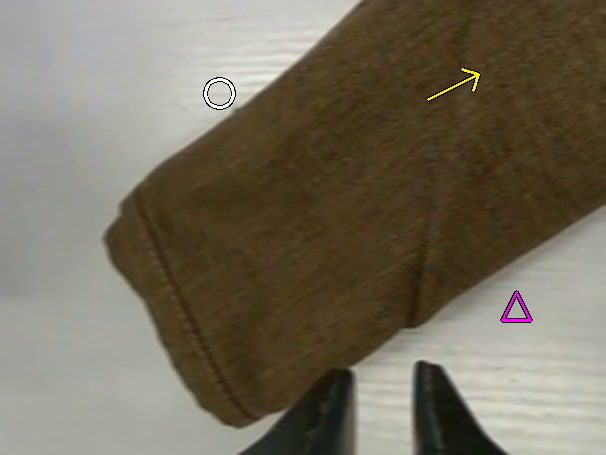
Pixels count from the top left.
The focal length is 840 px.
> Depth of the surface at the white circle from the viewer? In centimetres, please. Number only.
28.0
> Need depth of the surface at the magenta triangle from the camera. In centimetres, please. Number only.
24.0
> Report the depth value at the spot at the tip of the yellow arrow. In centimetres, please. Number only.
21.0
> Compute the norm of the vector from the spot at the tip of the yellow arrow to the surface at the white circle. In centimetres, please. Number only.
10.0
